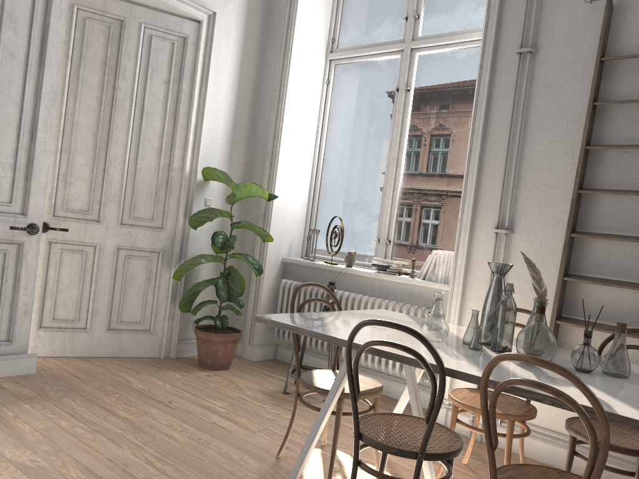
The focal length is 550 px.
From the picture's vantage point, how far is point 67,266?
14.0 feet

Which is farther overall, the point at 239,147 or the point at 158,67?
the point at 239,147

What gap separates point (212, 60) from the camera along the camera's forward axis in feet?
15.4

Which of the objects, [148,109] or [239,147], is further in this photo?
[239,147]

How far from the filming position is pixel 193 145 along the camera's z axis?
15.2 feet

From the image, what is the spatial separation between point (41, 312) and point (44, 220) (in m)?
0.70

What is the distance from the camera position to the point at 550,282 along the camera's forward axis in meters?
3.36

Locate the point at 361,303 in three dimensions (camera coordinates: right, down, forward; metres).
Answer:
(0.33, 0.46, 4.35)

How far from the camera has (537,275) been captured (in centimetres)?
225

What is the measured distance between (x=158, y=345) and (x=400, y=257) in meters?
2.15

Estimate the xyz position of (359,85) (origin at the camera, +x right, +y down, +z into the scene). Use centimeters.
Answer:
(36, -145, 503)

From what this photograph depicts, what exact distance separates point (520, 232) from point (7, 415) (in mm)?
3179

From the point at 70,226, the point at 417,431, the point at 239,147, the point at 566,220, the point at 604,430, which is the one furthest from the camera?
the point at 239,147

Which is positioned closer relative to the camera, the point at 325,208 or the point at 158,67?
the point at 158,67

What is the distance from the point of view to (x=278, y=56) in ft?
16.4

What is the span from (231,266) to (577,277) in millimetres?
2633

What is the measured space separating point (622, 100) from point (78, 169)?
3.74m

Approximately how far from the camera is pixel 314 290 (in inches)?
184

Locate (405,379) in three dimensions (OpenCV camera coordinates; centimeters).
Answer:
(66, 104, 426)

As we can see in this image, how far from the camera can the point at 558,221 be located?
3.36 meters

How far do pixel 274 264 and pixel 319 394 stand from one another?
1.34 m

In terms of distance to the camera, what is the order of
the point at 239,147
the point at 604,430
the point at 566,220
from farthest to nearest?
the point at 239,147 > the point at 566,220 > the point at 604,430

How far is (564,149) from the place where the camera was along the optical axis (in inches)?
133
